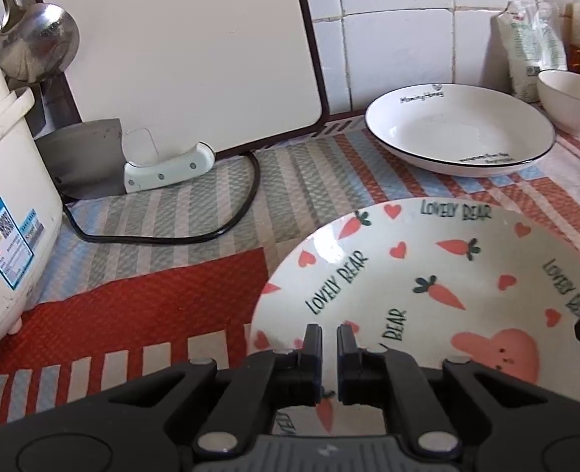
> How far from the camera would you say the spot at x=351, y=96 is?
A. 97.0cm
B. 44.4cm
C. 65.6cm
B. 44.4cm
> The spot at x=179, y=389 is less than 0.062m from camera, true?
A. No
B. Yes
A. No
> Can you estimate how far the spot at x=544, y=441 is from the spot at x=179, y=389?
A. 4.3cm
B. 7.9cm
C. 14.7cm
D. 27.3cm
B. 7.9cm
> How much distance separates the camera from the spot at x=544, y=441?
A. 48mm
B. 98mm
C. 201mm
A. 48mm
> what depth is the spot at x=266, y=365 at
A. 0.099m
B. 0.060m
A. 0.099m
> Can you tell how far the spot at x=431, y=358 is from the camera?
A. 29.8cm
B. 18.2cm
B. 18.2cm
